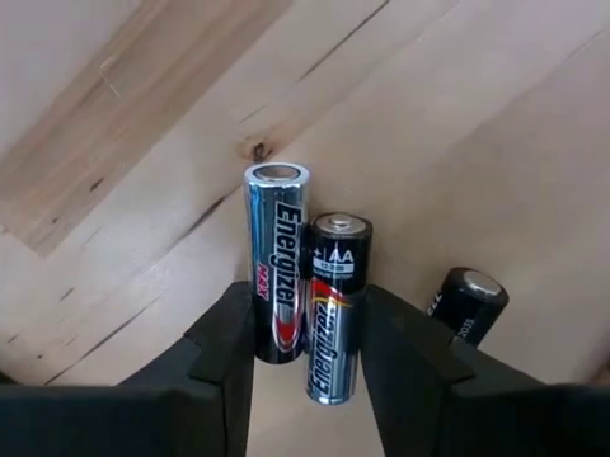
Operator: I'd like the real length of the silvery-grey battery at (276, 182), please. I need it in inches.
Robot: 1.7 in.
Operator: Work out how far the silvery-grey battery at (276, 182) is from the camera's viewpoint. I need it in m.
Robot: 0.077 m.
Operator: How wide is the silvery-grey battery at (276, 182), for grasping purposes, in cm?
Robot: 1.0 cm.
